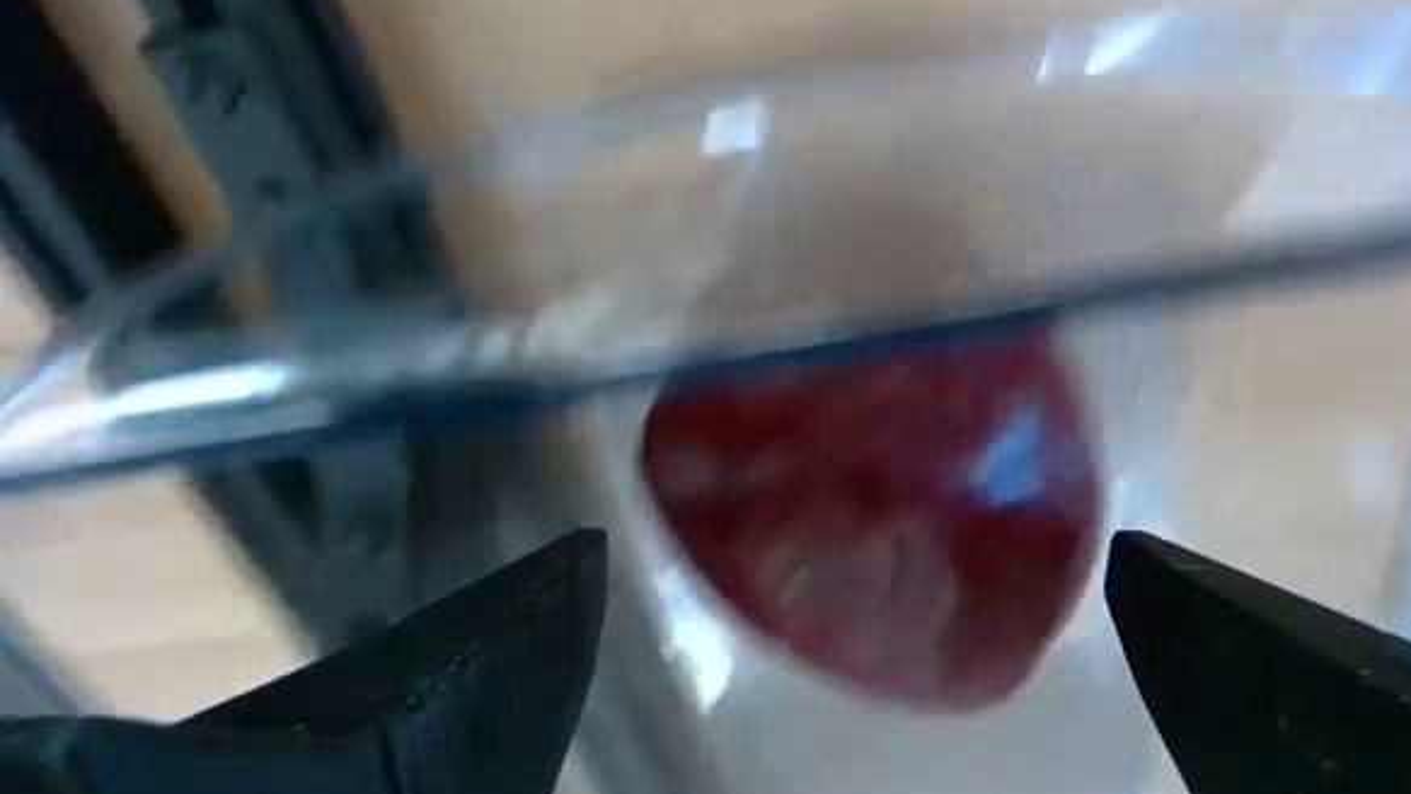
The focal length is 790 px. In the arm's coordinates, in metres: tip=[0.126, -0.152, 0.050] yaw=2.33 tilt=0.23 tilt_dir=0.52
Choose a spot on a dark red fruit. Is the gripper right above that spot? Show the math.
Dark red fruit: at (923, 446)
Going straight down, the gripper lands at: (850, 433)
Offset right in the picture ≈ 0.013 m
Offset up in the picture ≈ -0.002 m
Picture right, in the arm's axes = (cos(yaw), sin(yaw)) = (cos(2.33), sin(2.33)) = (-0.688, 0.725)
Picture up, in the arm's axes = (-sin(yaw), cos(yaw)) = (-0.725, -0.688)
Move = offset right · picture right + offset up · picture up = 0.013 · (-0.688, 0.725) + (-0.002) · (-0.725, -0.688) = (-0.007, 0.011) m
New position = tip + move = (0.126, -0.152) + (-0.007, 0.011) = (0.119, -0.141) m
Distance to move = √((-0.007)² + 0.011²) = 0.013 m
Lined up (within 0.02 m)? 0.013 < 0.02, so yes
